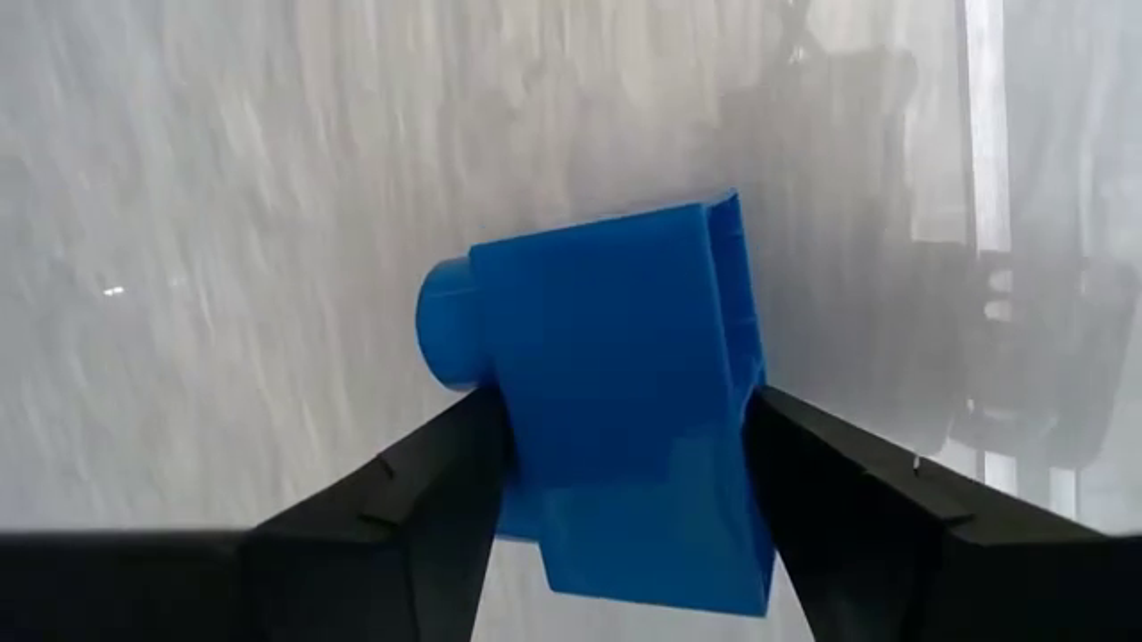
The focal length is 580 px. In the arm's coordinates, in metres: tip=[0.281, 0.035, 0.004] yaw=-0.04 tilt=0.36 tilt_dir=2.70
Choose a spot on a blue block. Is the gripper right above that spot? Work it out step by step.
Blue block: pixel (614, 386)
Going straight down, the gripper lands at: (624, 419)
Gap right in the image ≈ 0.003 m
Gap up in the image ≈ 0.014 m
Image right, in the arm's axes = (cos(yaw), sin(yaw)) = (cos(-0.04), sin(-0.04)) = (0.999, -0.040)
Image up, in the arm's axes = (-sin(yaw), cos(yaw)) = (0.040, 0.999)
Move = gap right × image right + gap up × image up = 0.003 × (0.999, -0.040) + 0.014 × (0.040, 0.999) = (0.004, 0.014) m
New position = tip + move = (0.281, 0.035) + (0.004, 0.014) = (0.285, 0.049) m
Distance to move = √(0.004² + 0.014²) = 0.015 m
Lined up (within 0.02 m)? 0.015 < 0.02, so yes
